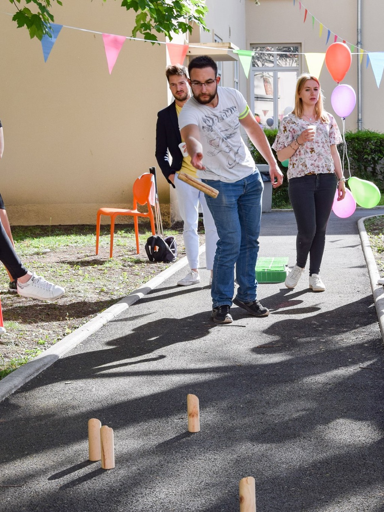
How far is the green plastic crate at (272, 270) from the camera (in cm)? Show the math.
Opposite edges: (255, 269), (288, 269)
Real size ≈ 34.6 cm
Apparent size = 288 − 255 = 33 px
Focal length ≈ 690 px
Depth = focal length × real size / apparent size = 690 × 34.6 / 33 = 723.5 cm
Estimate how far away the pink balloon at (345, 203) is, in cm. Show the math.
Opposite edges: (334, 213), (353, 197)
Real size ≈ 30.4 cm
Apparent size = √((353 − 334)² + (213 − 197)²) = 25 px
Depth = focal length × real size / apparent size = 690 × 30.4 / 25 = 839.0 cm
